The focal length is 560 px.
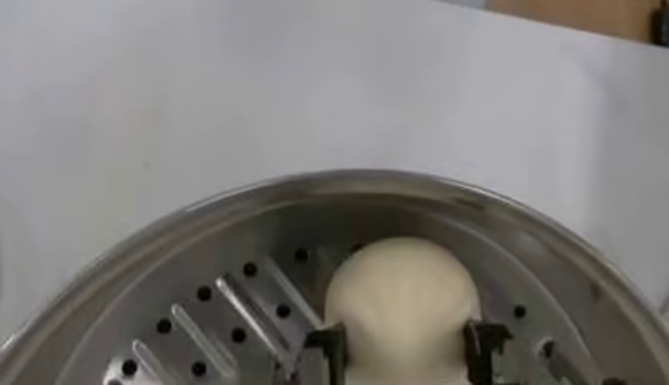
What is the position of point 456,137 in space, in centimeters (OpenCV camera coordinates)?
(9.6, -4.3, 43.1)

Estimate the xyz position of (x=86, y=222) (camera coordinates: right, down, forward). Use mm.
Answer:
(-171, 21, 399)

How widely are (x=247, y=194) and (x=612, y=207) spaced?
36.3cm

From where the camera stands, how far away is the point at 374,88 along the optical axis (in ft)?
1.393

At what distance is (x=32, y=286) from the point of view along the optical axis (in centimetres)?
39.3

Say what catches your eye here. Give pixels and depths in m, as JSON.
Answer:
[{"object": "steamer", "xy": [175, 236], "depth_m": 0.199}]

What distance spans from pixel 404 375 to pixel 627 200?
326mm

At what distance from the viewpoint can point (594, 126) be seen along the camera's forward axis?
1.457ft

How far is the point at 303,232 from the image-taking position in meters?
0.260

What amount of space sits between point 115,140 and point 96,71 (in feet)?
0.162

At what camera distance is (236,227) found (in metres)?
0.255

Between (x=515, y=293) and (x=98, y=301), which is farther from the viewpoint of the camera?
(x=515, y=293)

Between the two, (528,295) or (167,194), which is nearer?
(528,295)

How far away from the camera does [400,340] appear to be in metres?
0.216

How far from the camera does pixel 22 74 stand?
397mm

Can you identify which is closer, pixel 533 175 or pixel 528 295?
pixel 528 295

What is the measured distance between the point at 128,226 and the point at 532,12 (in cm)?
110.6

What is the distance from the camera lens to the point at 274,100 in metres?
0.416
